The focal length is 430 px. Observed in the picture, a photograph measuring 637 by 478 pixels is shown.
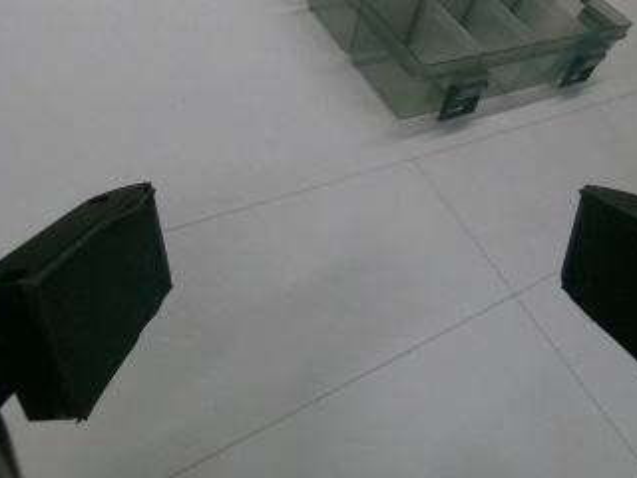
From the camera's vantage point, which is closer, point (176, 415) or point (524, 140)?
point (176, 415)

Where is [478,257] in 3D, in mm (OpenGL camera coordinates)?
(81, -10, -214)

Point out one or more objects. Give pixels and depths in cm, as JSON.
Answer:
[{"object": "box", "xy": [472, 44], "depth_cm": 24.7}, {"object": "worktop", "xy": [313, 297], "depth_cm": 18.7}]

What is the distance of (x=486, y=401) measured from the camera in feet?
0.57

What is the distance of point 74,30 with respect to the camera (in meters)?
0.25

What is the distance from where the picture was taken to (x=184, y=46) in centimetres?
26.1

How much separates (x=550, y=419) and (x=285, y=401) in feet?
0.36

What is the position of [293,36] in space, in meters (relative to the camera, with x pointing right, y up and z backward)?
(-0.016, 0.134, -0.286)

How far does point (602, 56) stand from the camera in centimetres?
29.2

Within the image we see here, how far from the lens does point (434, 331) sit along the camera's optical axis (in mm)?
188

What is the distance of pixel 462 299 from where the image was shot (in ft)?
0.66

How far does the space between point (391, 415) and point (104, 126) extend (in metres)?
0.19

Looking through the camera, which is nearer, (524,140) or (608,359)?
(608,359)

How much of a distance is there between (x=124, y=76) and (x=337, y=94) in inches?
4.70

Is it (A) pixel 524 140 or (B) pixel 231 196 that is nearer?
(B) pixel 231 196

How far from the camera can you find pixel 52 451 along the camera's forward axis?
142 millimetres

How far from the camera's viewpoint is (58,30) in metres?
0.25

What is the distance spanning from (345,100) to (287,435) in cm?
18.8
